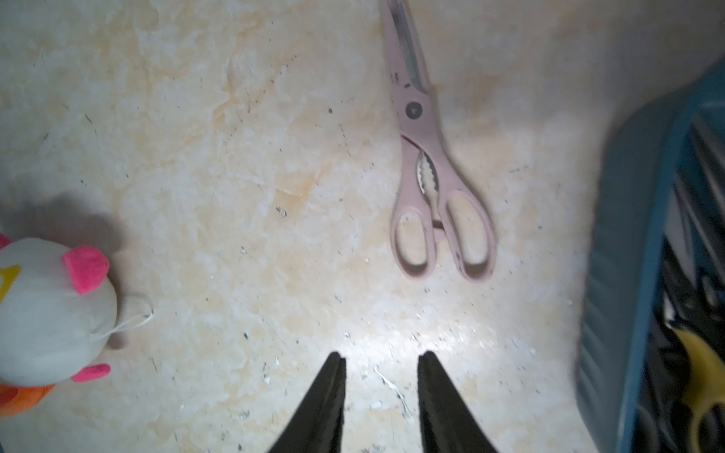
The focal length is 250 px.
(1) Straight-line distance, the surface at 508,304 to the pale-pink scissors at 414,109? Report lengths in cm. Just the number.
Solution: 14.9
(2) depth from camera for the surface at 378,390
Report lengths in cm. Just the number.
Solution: 22.5
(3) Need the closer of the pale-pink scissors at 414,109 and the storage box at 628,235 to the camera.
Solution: storage box
